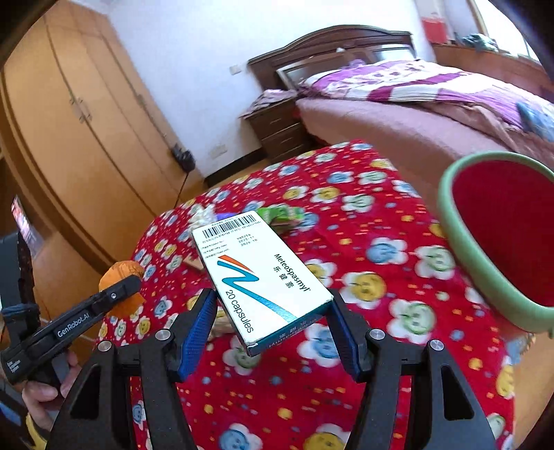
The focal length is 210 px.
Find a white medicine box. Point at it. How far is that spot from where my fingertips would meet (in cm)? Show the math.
Where the fingertips would meet: at (274, 295), depth: about 12.9 cm
White medicine box: at (260, 273), depth: about 11.1 cm
Forward = object depth - fingertip depth = 11.1 - 12.9 = -1.8 cm
Right of the fingertips: about -0.8 cm
Down from the fingertips: about -1.7 cm
Straight-line distance = sqrt(forward^2 + right^2 + down^2) = sqrt((-1.8)^2 + (-0.8)^2 + (-1.7)^2) = 2.6 cm
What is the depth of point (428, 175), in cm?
55.1
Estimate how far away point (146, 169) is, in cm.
98.7
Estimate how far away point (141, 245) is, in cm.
45.1
